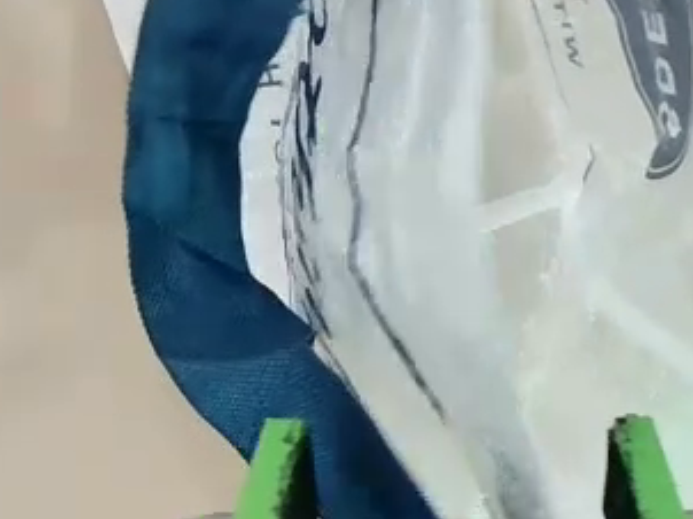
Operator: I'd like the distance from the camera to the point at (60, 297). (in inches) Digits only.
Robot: 15.2
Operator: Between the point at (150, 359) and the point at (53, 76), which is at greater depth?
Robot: point at (150, 359)
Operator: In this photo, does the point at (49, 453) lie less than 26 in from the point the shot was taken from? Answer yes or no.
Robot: Yes.
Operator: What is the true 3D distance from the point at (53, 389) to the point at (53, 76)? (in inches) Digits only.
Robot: 6.0
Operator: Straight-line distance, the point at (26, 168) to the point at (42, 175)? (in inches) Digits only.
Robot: 0.3
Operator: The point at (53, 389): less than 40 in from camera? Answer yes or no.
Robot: Yes.
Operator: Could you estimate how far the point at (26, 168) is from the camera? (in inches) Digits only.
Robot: 14.3
